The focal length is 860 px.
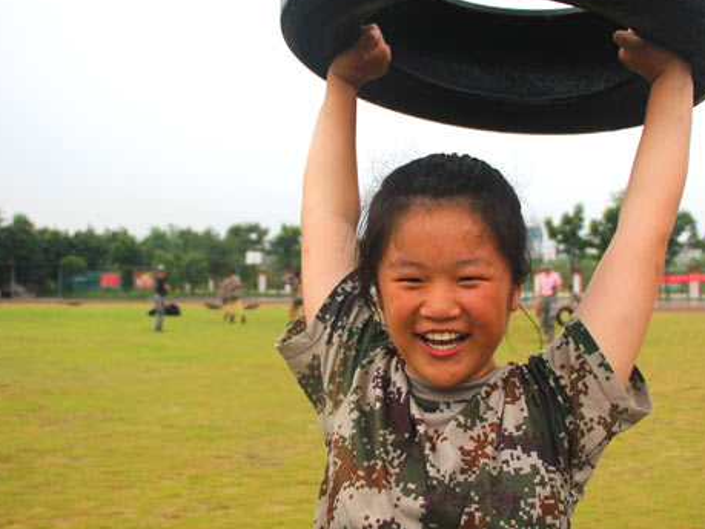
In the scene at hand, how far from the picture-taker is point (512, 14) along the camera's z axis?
2.33 metres

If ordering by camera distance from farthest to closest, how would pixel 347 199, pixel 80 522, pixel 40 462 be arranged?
pixel 40 462 > pixel 80 522 > pixel 347 199

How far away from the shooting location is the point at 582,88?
87.5 inches

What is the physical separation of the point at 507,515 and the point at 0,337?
18.7m

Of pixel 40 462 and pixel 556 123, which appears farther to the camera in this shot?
pixel 40 462

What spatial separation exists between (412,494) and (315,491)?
165 inches

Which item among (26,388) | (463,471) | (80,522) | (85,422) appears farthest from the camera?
(26,388)

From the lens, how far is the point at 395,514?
137 cm

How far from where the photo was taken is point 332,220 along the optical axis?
5.97ft

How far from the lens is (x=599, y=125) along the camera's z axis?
232 cm

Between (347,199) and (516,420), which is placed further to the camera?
(347,199)

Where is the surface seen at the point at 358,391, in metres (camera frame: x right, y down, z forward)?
(0.01, 0.22, 1.54)

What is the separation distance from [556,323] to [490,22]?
19387mm

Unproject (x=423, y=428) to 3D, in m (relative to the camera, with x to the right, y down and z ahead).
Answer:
(0.12, 0.27, 1.45)

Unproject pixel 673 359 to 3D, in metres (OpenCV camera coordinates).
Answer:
(4.96, 1.47, 13.00)

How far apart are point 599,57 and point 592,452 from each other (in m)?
1.25

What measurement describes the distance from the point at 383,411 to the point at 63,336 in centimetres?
1876

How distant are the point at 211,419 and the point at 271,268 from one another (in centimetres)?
6275

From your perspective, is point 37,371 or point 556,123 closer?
point 556,123

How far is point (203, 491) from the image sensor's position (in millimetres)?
5438

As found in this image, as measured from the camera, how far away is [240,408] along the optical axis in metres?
8.73

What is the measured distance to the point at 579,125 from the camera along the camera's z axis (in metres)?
2.32

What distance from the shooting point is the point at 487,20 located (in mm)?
2345
